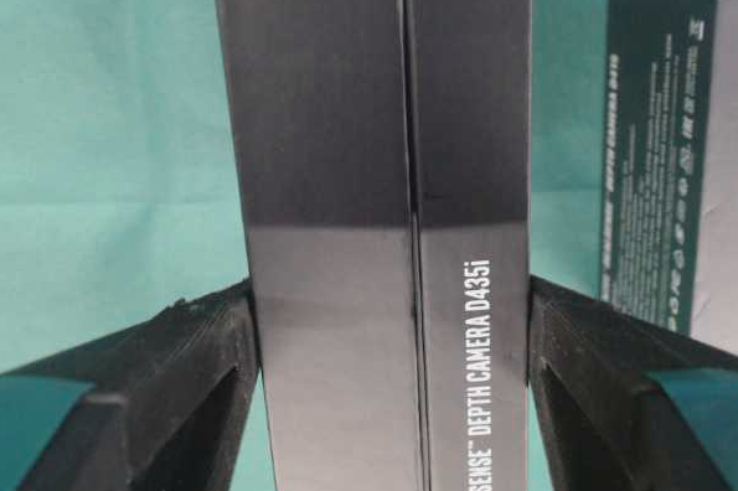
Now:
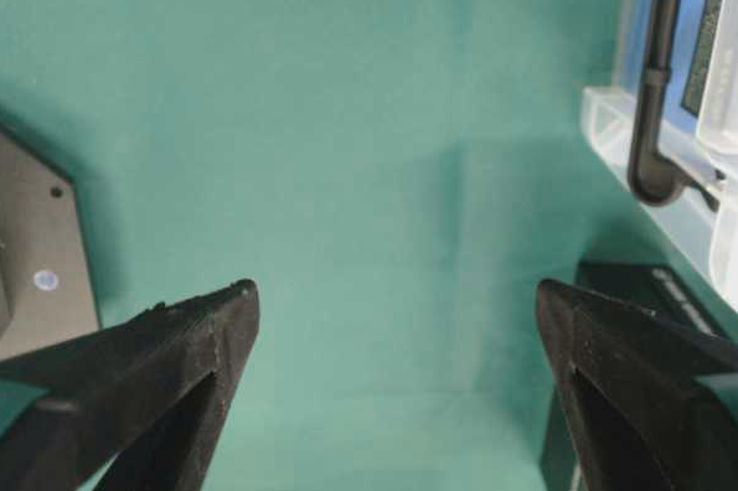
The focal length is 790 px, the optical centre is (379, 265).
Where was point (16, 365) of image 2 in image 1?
on the gripper
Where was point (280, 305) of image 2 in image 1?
out of view
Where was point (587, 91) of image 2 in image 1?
out of view
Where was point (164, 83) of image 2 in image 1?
out of view
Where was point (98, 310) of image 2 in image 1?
out of view
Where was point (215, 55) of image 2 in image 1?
out of view
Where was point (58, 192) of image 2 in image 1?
out of view
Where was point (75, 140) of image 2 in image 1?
out of view
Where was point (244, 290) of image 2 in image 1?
on the gripper
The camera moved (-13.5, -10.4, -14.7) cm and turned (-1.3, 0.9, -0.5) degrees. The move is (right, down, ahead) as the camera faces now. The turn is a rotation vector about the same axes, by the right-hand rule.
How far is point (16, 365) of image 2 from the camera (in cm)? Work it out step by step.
In image 1: it moves with the camera, so can't triangulate
Estimated depth ≈ 10.7 cm
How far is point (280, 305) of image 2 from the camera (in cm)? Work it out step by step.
In image 1: out of view, so can't triangulate
Estimated depth ≈ 41.6 cm
